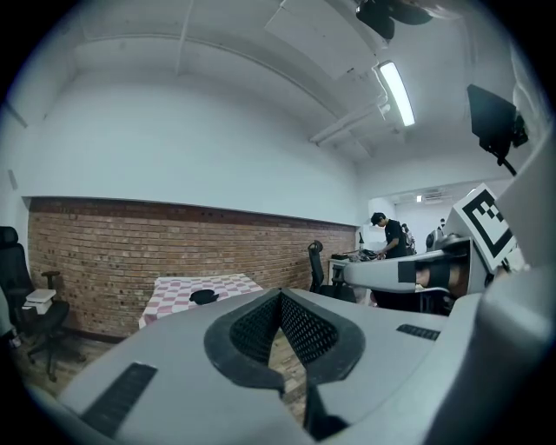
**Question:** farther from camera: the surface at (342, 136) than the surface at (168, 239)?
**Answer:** yes

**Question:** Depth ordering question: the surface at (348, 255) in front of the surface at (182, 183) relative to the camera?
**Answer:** no

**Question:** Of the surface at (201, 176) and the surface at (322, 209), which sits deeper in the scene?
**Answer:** The surface at (322, 209), I'd say.

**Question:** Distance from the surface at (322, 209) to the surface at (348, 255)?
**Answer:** approx 97.0 cm

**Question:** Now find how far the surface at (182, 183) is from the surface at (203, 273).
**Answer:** My estimate is 85.6 cm.

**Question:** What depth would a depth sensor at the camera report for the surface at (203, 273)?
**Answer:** 113.5 cm.

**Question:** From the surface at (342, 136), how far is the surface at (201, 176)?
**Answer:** ~265.6 cm

